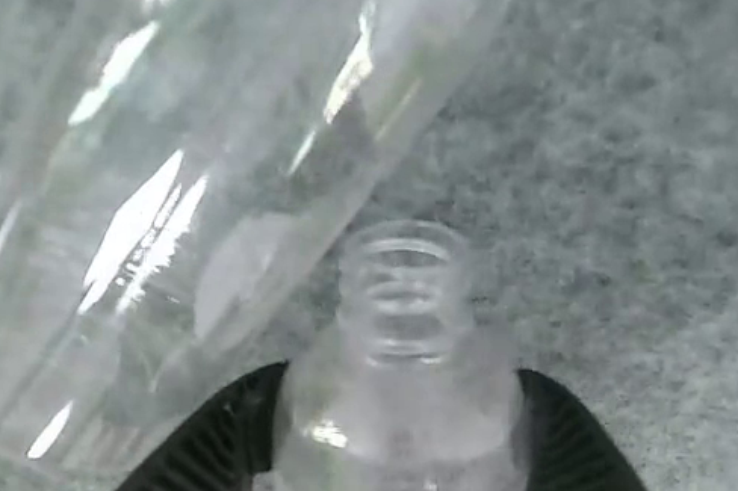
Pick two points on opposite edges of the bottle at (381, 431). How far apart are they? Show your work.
Physical size ≈ 4.2 cm
Edges: (275, 431), (524, 431)
Size in the image = 524 − 275 = 249 px
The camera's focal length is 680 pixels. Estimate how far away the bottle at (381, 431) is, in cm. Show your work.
Depth = focal length × physical size ÷ size in the image = 680 × 4.2 ÷ 249 = 11.5 cm
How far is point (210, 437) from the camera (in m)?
0.106
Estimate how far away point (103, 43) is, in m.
0.110
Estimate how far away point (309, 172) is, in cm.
10.7
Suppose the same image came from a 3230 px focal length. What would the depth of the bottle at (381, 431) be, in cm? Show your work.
Depth = focal length × physical size ÷ size in the image = 3230 × 4.2 ÷ 249 = 54.5 cm
